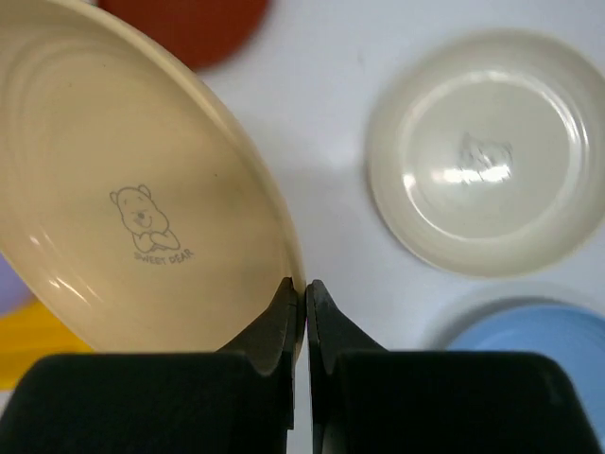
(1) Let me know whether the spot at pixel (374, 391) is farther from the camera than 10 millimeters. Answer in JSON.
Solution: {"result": true}
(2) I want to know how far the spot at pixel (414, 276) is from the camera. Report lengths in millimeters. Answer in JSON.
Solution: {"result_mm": 336}
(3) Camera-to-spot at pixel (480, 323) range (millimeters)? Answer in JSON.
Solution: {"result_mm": 317}
